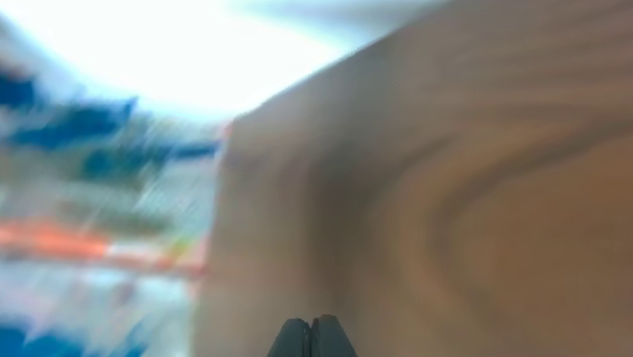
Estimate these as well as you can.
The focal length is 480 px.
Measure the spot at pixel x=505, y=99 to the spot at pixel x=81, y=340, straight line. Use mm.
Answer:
Approximately 1250 millimeters.
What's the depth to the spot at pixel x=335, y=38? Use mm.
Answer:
Approximately 350 millimeters.
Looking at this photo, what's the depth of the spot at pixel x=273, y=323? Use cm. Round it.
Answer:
Approximately 39 centimeters.
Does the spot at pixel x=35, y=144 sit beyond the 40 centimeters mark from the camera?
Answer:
Yes.
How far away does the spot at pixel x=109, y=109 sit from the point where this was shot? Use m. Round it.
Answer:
Approximately 1.14 meters.
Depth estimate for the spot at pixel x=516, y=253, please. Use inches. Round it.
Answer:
Approximately 6 inches.
